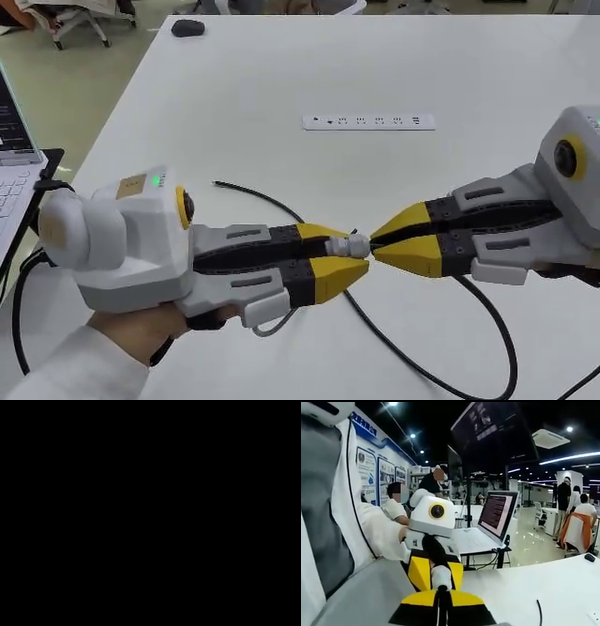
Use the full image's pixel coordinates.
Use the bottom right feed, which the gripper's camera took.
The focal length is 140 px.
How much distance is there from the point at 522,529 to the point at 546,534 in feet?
2.771

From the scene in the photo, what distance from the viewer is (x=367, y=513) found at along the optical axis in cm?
31.4

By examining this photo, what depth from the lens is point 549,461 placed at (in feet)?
13.236

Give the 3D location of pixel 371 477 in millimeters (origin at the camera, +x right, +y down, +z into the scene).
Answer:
(-1338, -658, 2133)

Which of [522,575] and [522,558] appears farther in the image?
[522,558]

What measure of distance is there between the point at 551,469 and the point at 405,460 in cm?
557.0

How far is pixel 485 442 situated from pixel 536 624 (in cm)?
76.5

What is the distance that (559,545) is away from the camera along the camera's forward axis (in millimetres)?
2508

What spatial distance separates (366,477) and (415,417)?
1727 millimetres

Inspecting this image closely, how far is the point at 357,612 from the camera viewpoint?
172 mm

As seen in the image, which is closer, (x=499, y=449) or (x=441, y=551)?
(x=441, y=551)

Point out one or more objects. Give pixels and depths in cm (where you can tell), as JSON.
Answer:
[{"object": "cable", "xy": [442, 624]}, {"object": "gland", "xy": [439, 577], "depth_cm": 13.9}]

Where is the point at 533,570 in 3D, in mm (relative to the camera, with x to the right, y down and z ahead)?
(440, 285, 607)

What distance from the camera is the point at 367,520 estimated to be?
0.305 m

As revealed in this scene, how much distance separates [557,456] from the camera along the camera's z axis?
11.758 ft

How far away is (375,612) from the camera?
21.3 cm

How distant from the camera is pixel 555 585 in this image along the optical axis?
1.486 feet

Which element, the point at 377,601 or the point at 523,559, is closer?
the point at 377,601
